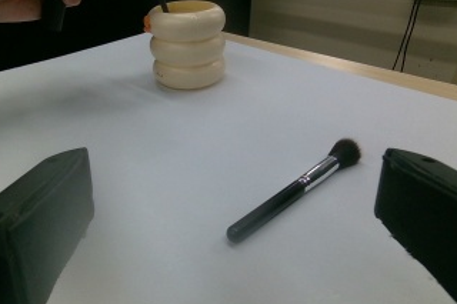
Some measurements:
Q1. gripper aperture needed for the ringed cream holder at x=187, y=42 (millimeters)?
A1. I'd put it at 96 mm.

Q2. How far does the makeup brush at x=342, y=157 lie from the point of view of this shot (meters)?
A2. Its depth is about 0.267 m.

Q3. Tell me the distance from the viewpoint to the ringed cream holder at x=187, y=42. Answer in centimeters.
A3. I'd estimate 37.9 cm.

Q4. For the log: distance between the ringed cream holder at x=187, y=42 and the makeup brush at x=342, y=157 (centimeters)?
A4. Approximately 22.4 cm.

